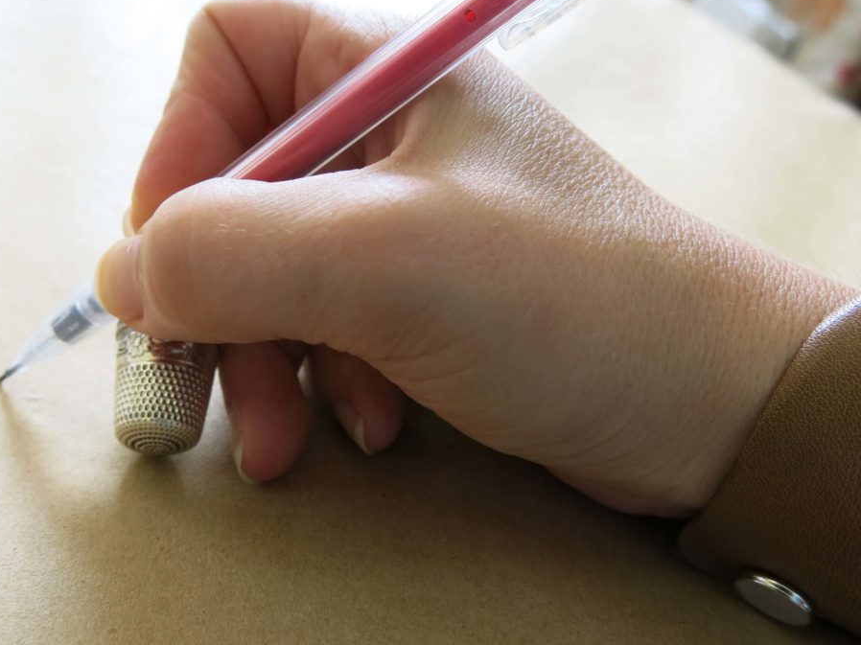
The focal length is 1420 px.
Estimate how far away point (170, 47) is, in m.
0.336
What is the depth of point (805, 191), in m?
0.326
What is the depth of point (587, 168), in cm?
23.6
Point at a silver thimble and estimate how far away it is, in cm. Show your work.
Position in the image: (161, 392)
Opposite edges: (160, 454), (161, 341)
Apparent size = sqrt((161 - 160)^2 + (454 - 341)^2) = 113 px
Physical size ≈ 1.9 cm
Depth = focal length * physical size / apparent size = 1420 * 1.9 / 113 = 23.9 cm
